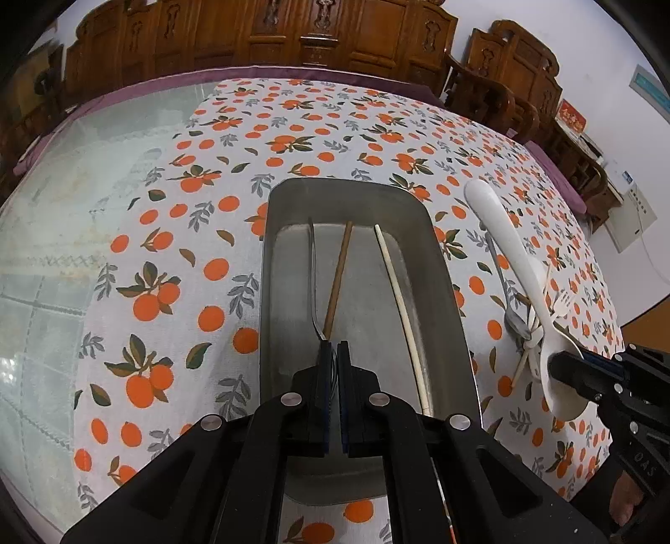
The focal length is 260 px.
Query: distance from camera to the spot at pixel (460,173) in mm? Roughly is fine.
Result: Roughly 334 mm from the viewpoint.
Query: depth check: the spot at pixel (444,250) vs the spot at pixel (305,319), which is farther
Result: The spot at pixel (444,250).
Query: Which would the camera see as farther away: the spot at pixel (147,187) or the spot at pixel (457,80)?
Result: Farther: the spot at pixel (457,80)
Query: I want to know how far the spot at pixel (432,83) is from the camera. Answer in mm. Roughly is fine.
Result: About 868 mm from the camera.
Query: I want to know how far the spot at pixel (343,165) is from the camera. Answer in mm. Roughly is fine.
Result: I'd say 283 mm.
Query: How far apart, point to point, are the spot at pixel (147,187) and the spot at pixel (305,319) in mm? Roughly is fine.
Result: They're about 239 mm apart.
